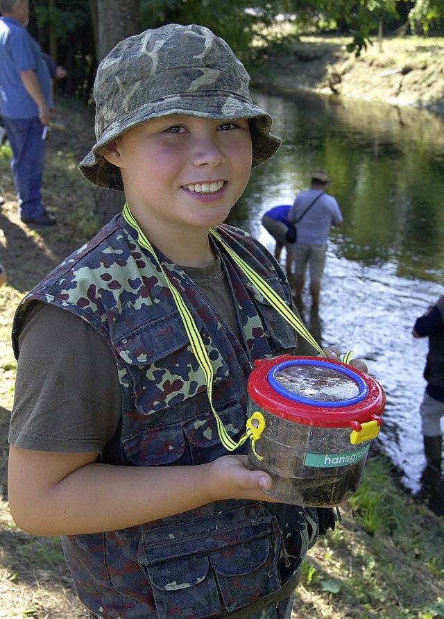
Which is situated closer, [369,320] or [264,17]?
[369,320]

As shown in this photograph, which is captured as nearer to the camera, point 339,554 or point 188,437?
point 188,437

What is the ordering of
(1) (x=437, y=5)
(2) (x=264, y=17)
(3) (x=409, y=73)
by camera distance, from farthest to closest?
1. (3) (x=409, y=73)
2. (1) (x=437, y=5)
3. (2) (x=264, y=17)

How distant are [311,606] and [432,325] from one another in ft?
8.78

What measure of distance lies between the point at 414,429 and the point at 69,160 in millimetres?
6561

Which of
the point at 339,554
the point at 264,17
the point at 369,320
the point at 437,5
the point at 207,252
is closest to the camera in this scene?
the point at 207,252

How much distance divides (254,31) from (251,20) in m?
0.58

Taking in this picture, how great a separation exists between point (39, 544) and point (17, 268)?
3676mm

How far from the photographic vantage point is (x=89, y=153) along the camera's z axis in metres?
1.73

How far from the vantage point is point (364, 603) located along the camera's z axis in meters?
3.43

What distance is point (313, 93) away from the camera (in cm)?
3262

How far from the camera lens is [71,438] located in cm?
137

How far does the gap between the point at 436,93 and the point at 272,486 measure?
2802 centimetres

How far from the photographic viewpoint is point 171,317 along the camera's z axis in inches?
59.8

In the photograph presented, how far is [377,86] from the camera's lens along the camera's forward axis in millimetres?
30141

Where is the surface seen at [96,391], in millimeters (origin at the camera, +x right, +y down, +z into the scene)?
(-258, 168, 1391)

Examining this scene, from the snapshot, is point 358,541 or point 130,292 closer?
point 130,292

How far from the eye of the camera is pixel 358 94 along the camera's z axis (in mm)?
30844

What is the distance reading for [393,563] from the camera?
156 inches

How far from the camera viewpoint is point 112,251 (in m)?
1.53

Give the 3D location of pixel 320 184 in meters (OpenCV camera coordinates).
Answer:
(1.21, -1.55, 8.33)

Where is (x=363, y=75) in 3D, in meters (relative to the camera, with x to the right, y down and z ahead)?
(6.56, -10.85, 31.34)

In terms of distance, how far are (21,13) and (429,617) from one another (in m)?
6.41
